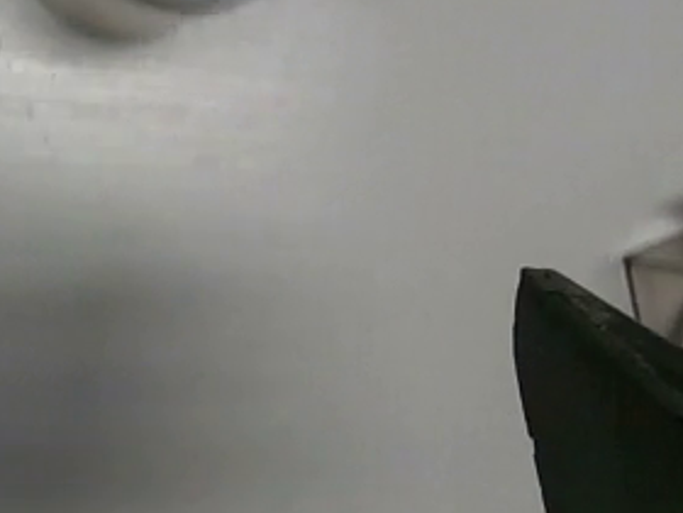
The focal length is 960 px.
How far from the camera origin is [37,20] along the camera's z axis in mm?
246

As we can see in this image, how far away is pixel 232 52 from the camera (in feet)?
0.878

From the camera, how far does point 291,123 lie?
27.7 cm

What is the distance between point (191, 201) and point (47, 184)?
0.132ft

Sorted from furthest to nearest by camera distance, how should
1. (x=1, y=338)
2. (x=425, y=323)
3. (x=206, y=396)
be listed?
(x=425, y=323), (x=206, y=396), (x=1, y=338)

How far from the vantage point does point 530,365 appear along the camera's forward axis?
14.1 centimetres

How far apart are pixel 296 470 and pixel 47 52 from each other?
0.141 meters

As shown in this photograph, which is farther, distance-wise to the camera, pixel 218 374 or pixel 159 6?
pixel 218 374

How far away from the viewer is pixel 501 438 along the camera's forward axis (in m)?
0.318

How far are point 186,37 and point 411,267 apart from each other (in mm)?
97

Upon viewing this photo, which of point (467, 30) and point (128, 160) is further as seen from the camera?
point (467, 30)

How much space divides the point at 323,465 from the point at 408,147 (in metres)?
0.099

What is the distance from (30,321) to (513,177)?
154 mm

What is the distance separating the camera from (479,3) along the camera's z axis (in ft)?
0.970

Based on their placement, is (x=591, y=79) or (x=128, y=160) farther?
(x=591, y=79)

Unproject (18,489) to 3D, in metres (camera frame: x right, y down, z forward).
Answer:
(-0.088, 0.063, 0.260)

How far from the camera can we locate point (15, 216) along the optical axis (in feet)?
0.822

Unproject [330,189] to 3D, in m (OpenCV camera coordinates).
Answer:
(-0.004, -0.020, 0.284)

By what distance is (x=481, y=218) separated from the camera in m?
0.305

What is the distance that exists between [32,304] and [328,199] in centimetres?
8.9

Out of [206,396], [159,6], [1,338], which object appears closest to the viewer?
[159,6]

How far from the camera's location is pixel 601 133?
12.54 inches

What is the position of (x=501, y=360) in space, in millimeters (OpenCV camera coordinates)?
(51, 33, 314)
